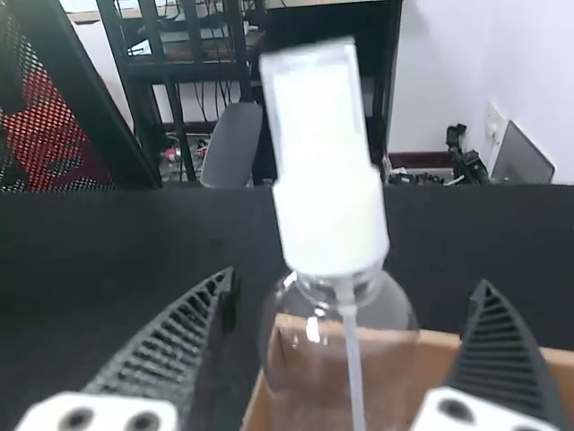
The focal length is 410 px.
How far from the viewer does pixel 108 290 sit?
239mm

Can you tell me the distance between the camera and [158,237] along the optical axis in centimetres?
26.9

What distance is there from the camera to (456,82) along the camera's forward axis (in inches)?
57.26

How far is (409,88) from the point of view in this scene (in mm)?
1545

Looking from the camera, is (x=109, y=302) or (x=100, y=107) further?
(x=100, y=107)

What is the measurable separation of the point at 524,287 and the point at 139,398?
0.197 meters

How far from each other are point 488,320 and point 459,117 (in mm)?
1577

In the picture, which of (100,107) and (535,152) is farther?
(535,152)

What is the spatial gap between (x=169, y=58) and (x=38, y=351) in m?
1.082

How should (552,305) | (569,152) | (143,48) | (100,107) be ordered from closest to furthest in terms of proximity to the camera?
(552,305) → (100,107) → (569,152) → (143,48)

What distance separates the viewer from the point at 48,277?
0.252 m

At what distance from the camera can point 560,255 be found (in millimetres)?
222

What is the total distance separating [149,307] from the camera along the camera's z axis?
0.737 ft

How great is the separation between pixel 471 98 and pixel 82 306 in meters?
1.511

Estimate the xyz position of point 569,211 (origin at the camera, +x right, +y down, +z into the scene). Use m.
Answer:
(0.175, 0.001, 0.249)

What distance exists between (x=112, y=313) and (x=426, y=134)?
1553 mm

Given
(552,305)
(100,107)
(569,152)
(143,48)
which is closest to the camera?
(552,305)

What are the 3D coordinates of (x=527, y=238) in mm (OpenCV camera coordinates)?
(141, 16, 235)

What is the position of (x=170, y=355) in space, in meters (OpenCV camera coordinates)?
(-0.025, 0.033, 0.093)

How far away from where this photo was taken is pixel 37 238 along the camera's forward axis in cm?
28.3

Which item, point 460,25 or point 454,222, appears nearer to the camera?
point 454,222

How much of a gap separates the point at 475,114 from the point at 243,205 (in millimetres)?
1314

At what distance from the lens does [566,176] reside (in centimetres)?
83.7
